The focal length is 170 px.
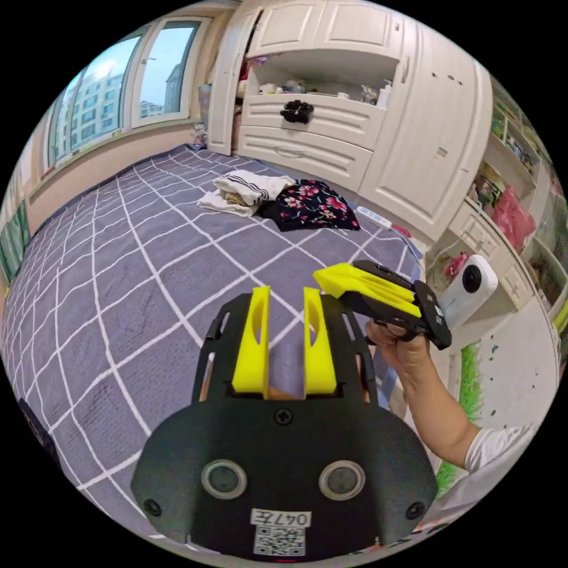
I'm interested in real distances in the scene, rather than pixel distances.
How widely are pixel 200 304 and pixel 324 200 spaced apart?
53.1cm

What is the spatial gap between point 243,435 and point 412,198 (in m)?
0.856

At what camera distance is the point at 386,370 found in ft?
0.873

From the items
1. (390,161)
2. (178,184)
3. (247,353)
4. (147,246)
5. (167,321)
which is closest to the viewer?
(247,353)

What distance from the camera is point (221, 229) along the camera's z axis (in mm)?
429

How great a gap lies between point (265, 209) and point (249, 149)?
0.715m

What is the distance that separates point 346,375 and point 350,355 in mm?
11

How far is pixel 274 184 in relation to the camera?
1.718 ft

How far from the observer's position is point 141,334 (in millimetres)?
221

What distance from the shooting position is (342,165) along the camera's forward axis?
624 mm

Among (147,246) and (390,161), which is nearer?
(147,246)

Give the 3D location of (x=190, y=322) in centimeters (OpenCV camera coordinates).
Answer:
(-16.8, 6.0, 26.1)

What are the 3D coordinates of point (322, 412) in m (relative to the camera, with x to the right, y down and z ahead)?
(0.012, 0.042, 0.047)

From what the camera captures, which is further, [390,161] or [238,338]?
[390,161]

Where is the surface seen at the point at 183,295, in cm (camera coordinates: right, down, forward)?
(-19.9, 1.4, 29.0)

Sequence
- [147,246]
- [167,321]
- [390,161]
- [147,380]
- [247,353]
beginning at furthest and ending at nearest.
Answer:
[390,161] → [147,246] → [167,321] → [147,380] → [247,353]

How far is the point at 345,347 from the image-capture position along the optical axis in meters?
0.077

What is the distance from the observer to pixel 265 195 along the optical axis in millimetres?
489

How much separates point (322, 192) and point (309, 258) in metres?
0.342

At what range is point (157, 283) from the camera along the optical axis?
29.0cm

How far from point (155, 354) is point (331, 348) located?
282 millimetres

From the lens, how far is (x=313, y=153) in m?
0.660
